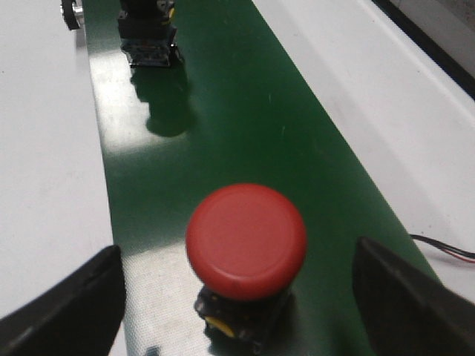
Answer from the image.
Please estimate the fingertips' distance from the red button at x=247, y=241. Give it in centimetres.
0.9 cm
